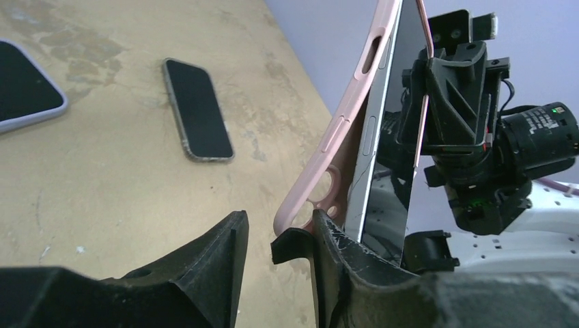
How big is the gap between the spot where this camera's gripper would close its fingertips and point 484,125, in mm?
176

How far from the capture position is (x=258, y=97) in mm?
535

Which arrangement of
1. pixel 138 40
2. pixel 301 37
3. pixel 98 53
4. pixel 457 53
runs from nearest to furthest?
pixel 457 53
pixel 98 53
pixel 138 40
pixel 301 37

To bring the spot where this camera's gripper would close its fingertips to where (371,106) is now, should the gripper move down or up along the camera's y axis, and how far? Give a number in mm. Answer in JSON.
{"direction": "up", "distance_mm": 54}

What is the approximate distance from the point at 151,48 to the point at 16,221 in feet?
0.87

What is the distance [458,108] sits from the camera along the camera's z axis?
21.5cm

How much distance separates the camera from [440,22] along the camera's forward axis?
0.946ft

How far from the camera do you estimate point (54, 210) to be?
233 mm

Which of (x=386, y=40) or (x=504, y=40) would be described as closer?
(x=386, y=40)

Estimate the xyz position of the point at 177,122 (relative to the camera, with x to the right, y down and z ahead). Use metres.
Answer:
(-0.143, -0.054, 0.361)

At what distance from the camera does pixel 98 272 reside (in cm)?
23.7

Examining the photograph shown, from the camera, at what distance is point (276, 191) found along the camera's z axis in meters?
0.46

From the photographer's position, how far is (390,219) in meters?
0.17

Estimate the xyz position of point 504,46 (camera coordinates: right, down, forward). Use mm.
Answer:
(420, -239, 579)

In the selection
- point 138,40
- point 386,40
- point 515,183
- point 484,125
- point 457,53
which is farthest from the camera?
point 138,40

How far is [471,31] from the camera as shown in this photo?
10.97 inches

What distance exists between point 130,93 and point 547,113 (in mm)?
429

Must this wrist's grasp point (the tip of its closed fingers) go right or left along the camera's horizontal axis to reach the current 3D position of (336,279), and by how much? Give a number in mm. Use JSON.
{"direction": "right", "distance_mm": 18}

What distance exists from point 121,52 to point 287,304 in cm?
37.1

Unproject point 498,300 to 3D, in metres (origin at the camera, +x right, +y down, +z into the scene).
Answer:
(0.022, 0.014, 0.031)

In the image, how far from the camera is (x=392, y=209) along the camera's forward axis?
0.547 ft

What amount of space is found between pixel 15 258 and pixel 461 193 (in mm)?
409

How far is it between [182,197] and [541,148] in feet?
1.18

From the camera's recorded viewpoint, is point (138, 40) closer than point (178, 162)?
No

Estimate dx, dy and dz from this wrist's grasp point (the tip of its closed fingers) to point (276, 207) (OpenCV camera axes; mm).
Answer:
(-19, 36, 291)

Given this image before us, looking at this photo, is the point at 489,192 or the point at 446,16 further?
the point at 489,192

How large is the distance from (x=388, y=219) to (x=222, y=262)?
0.10 m
